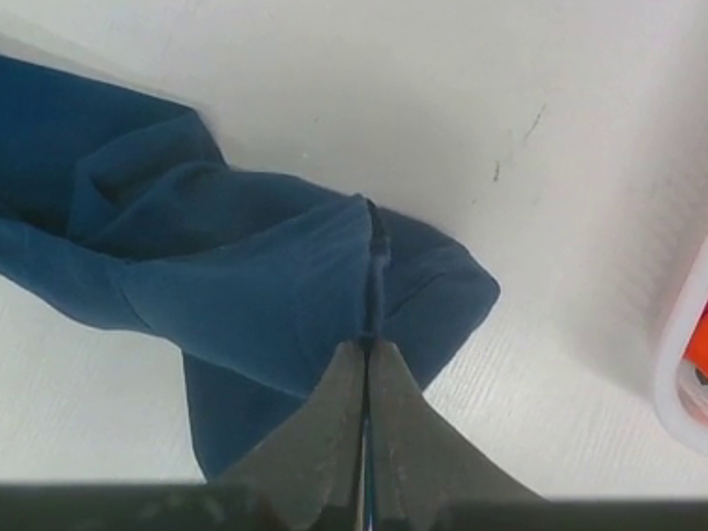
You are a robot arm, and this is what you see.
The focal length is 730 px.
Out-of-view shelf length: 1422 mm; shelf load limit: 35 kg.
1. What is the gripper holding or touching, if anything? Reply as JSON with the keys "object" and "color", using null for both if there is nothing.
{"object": "cloth", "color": "blue"}
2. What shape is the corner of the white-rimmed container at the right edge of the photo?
Rounded
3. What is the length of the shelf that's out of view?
1422 mm
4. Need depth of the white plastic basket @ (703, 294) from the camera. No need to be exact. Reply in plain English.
From the viewpoint of this photo, the white plastic basket @ (703, 294) is 14 in away.
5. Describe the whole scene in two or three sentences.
A gripper reaches in from the bottom of the view and its fingertips meet at a rumpled blue cloth on a white surface. The surface has a couple of small dark marks on it. At the right edge, part of a white-rimmed container with something red-orange inside can be seen.
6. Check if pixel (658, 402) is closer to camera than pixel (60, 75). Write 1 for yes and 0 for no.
1
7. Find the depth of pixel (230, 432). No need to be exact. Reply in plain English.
Pixel (230, 432) has a depth from the camera of 17 in.
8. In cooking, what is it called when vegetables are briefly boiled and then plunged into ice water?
Blanching
